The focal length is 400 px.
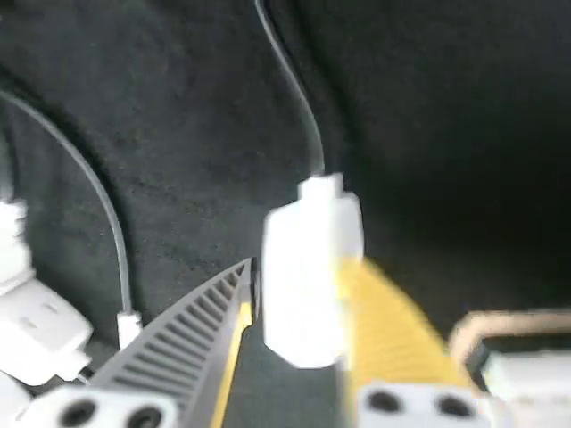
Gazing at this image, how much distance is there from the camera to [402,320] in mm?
100

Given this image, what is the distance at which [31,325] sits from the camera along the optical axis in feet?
0.541

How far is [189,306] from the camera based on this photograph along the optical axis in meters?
0.104

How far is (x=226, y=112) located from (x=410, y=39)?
0.220 feet

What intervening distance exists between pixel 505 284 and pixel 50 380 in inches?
8.17

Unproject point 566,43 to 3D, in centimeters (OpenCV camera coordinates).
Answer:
(8.7, -4.9, 12.0)

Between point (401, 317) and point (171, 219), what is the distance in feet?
0.329

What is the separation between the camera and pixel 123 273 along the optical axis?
6.93 inches

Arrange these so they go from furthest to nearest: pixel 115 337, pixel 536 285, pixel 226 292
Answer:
pixel 115 337, pixel 536 285, pixel 226 292

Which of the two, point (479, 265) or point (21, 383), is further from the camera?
point (21, 383)

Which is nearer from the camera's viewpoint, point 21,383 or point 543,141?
point 543,141

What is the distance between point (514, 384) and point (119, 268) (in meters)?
0.157

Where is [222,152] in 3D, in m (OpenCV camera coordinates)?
(-0.020, -0.021, 0.153)

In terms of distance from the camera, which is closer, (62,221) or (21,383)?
(62,221)

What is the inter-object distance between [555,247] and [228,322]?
0.360ft

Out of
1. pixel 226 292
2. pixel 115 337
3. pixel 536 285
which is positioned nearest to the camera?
pixel 226 292

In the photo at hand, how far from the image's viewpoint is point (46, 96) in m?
0.165

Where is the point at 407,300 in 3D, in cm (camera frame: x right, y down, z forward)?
(4.9, 3.4, 15.0)

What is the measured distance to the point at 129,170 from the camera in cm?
16.4

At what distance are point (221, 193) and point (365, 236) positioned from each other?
57 mm

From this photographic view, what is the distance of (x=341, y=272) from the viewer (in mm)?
125

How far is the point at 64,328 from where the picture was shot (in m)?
0.174

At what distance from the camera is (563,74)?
0.122 m
